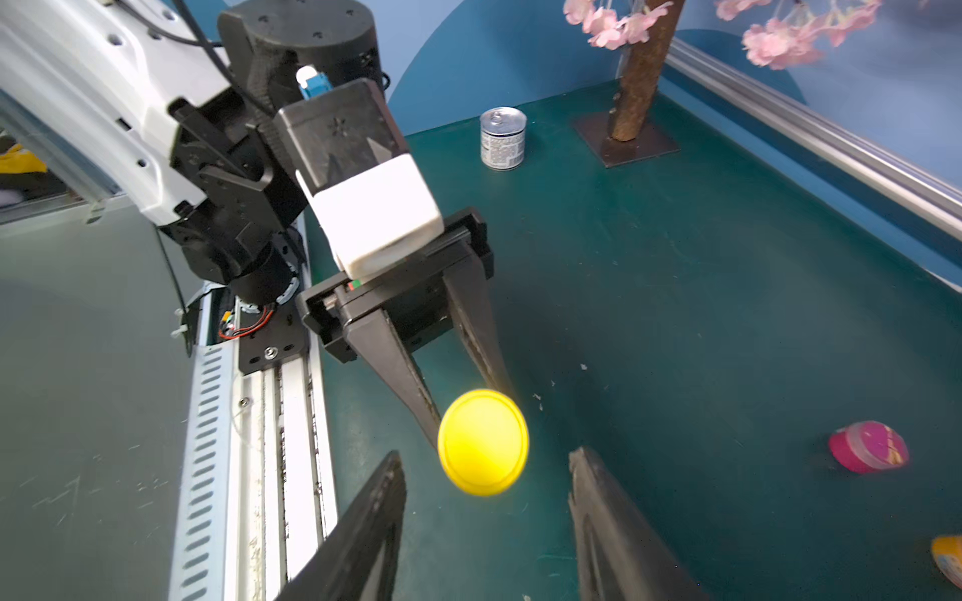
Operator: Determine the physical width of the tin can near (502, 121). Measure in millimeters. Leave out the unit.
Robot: 69
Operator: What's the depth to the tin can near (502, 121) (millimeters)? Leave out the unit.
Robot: 546
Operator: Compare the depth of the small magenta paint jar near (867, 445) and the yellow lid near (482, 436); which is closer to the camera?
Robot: yellow lid
